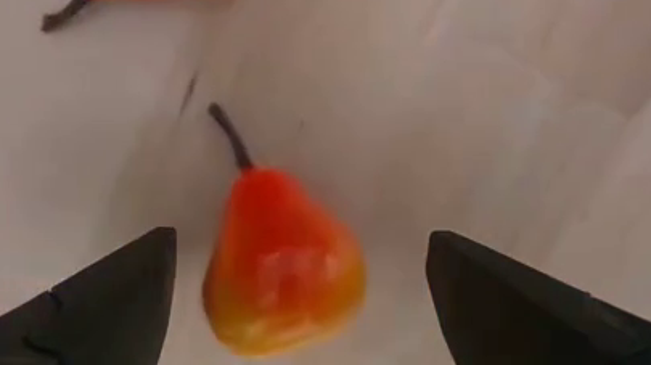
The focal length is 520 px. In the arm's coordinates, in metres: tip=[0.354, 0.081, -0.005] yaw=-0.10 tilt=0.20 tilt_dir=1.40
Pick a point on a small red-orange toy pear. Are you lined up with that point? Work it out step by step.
Small red-orange toy pear: at (286, 275)
Spot straight below the gripper: (313, 249)
Gap right in the image ≈ -0.007 m
Gap up in the image ≈ 0.002 m
Image right, in the arm's axes = (cos(yaw), sin(yaw)) = (cos(-0.10), sin(-0.10)) = (0.995, -0.100)
Image up, in the arm's axes = (-sin(yaw), cos(yaw)) = (0.100, 0.995)
Move = gap right · image right + gap up · image up = -0.007 · (0.995, -0.100) + 0.002 · (0.100, 0.995) = (-0.007, 0.003) m
Goal = tip + move = (0.354, 0.081) + (-0.007, 0.003) = (0.347, 0.084) m
Distance to move = √((-0.007)² + 0.003²) = 0.008 m
Lined up (within 0.02 m)? 0.008 < 0.02, so yes
